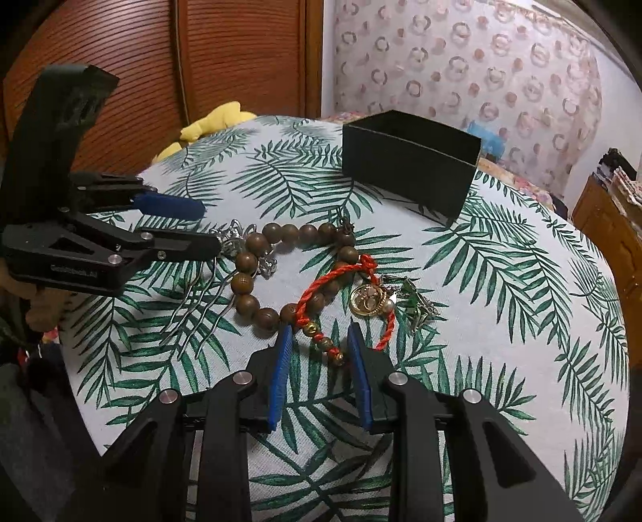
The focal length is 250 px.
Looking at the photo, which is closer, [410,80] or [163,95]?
[163,95]

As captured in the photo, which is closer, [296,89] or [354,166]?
[354,166]

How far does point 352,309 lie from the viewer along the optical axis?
142 mm

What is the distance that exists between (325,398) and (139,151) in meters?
1.00

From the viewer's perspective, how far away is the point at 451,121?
151.2 cm

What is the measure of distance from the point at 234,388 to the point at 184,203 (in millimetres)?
157

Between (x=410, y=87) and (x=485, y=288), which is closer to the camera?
(x=485, y=288)

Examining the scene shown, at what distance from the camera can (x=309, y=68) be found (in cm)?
105.3

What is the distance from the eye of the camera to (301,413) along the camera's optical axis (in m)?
0.10

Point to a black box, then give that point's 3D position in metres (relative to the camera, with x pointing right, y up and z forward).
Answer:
(409,169), at (0.080, 0.090, 0.195)

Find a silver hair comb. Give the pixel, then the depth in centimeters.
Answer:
(232,247), 16.5 centimeters

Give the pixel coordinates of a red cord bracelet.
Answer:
[305,297]

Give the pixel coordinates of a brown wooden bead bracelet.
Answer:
(245, 283)

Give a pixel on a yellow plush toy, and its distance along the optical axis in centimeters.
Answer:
(217, 121), 58.6 centimeters

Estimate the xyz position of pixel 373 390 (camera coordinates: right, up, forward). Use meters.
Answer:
(0.018, -0.040, 0.075)

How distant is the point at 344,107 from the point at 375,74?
477 mm

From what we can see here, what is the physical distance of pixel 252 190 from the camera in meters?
0.23

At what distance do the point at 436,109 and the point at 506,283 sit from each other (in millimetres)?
2047

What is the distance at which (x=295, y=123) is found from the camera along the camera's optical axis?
15.12 inches

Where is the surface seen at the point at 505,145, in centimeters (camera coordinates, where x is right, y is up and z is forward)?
(144.8, 97.5, 133.3)

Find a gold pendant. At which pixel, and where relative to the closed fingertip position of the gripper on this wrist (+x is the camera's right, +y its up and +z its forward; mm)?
(367,301), offset (27, 19, 13)

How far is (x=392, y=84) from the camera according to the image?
5.146 ft

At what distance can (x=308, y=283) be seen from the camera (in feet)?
0.51
